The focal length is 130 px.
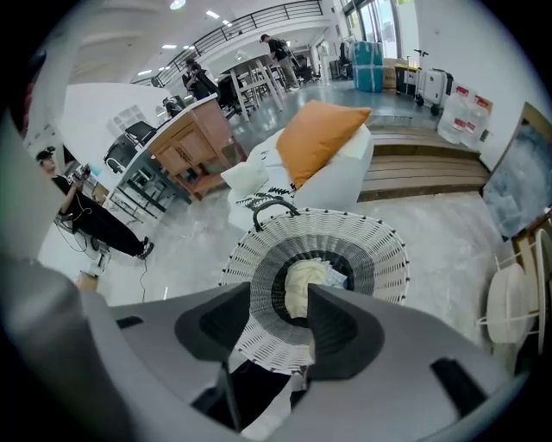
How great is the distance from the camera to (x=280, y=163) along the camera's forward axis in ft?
2.480

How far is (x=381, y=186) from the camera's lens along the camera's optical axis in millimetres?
658

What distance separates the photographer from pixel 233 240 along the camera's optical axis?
3.025ft

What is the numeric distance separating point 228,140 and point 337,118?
0.942 meters

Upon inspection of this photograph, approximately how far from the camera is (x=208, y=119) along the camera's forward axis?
2.356 feet

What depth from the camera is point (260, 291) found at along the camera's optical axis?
0.464m

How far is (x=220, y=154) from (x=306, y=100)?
1.707m

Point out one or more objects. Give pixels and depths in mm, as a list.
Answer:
- cream garment (302, 280): 523 mm
- basket (379, 249): 312 mm

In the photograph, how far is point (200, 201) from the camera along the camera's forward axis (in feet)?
4.351

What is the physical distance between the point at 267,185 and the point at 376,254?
1.887 ft

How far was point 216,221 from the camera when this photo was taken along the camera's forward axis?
3.528 feet

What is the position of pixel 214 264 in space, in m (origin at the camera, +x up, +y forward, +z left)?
(-0.319, 0.863, 0.468)

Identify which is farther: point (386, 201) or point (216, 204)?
point (216, 204)

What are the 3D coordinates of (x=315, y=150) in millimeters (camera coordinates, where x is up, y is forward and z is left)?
(252, 427, -131)

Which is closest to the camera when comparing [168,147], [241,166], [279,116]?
[241,166]

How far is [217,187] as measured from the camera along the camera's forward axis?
134.2 centimetres

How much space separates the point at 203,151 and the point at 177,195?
131.7 cm

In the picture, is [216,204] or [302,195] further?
[216,204]
